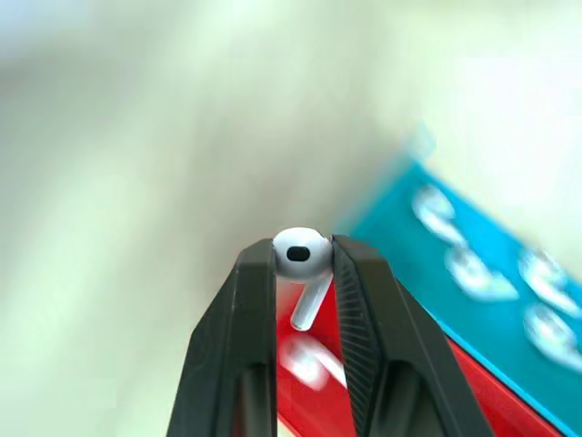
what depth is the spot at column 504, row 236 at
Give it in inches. 7.7
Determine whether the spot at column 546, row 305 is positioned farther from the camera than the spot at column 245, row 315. Yes.
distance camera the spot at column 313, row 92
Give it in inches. 9.0
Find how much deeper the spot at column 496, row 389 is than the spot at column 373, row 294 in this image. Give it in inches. 3.8
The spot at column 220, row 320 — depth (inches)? 2.7
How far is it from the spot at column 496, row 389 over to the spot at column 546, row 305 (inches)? 2.0
